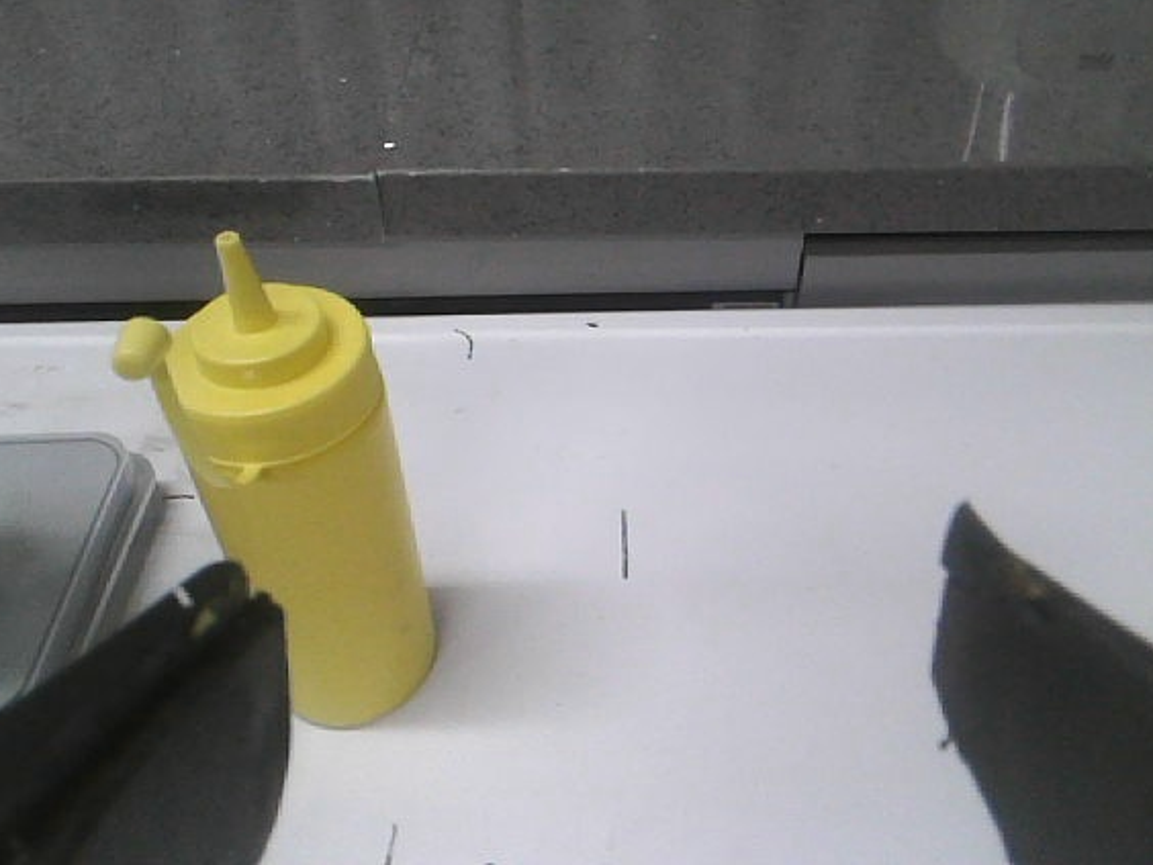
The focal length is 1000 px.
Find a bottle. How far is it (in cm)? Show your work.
Position in the image: (268, 385)
Edge pixels: (212, 521), (391, 427)
Apparent span = sqrt((391 - 212)**2 + (521 - 427)**2) = 202 px
Actual span ~ 5.9 cm
Distance from the camera = focal length * actual span / apparent span = 1000 * 5.9 / 202 = 29.2 cm
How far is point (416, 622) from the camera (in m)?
0.37
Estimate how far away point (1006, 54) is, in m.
0.60
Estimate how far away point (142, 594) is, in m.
0.43
